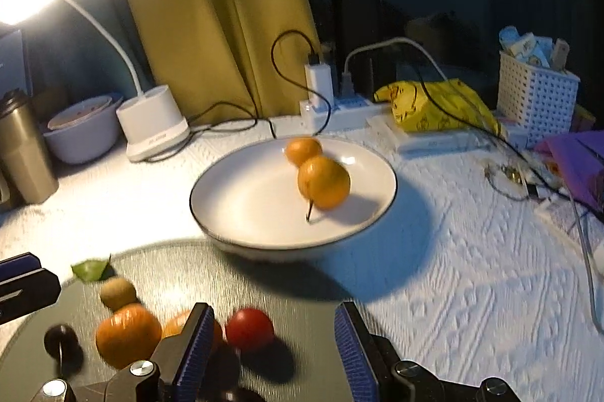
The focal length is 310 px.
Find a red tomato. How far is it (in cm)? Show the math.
Position in the image: (249, 327)
Edges: (224, 334), (273, 324)
Size in pixels = sqrt((273 - 224)^2 + (334 - 324)^2) = 50 px
Actual size ≈ 2.8 cm
Distance = focal length * actual size / size in pixels = 310 * 2.8 / 50 = 17.4 cm
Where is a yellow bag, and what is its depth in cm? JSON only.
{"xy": [431, 110], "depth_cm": 29.3}
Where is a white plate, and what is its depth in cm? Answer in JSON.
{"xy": [238, 201], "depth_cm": 28.7}
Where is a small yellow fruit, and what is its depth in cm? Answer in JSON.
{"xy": [118, 292], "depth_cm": 19.9}
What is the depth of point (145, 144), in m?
0.416
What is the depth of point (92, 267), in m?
0.249
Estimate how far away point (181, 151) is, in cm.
41.0
